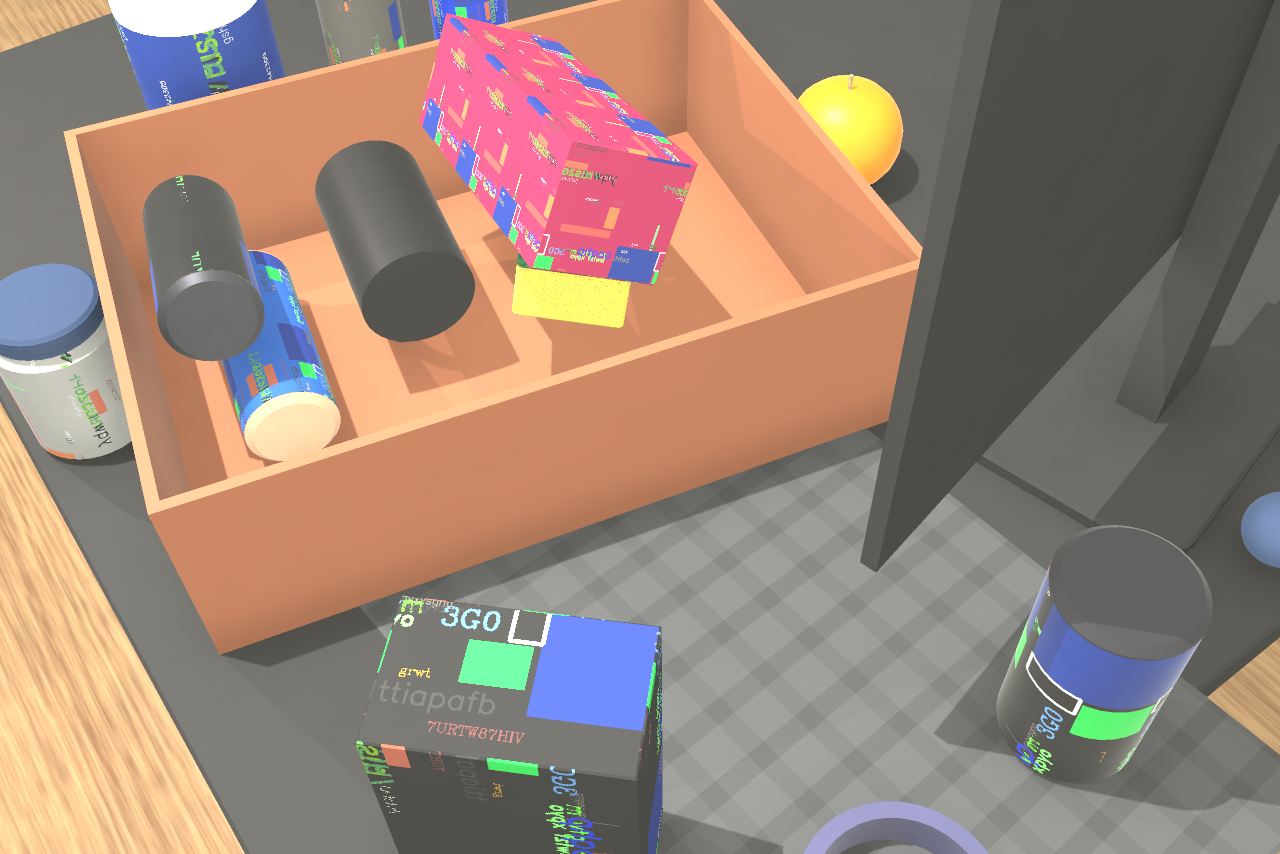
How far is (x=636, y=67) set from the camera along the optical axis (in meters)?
0.873

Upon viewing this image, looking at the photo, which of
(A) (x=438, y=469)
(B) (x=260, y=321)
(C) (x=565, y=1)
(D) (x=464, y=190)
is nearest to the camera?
(A) (x=438, y=469)

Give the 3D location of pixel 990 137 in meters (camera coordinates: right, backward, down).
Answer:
(0.102, -0.377, -0.084)

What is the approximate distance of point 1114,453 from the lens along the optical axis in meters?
0.725

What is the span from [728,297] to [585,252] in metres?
0.203

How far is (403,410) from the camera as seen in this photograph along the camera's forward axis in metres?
0.763

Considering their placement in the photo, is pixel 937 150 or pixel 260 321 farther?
pixel 937 150

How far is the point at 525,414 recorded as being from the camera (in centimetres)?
62.4

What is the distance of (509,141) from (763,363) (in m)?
0.172

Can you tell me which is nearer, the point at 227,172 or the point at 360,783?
the point at 360,783

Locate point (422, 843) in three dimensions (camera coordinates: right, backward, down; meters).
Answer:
(-0.086, -0.514, 0.165)

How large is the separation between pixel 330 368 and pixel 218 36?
0.667ft

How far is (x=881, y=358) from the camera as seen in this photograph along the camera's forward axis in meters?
0.709

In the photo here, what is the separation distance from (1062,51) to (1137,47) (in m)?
0.072

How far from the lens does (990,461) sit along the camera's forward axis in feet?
2.381

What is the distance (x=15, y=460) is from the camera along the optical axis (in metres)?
1.526

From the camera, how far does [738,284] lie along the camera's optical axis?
82.8 cm

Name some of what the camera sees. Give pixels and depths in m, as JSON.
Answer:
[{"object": "jar", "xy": [61, 361], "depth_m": 0.687}]
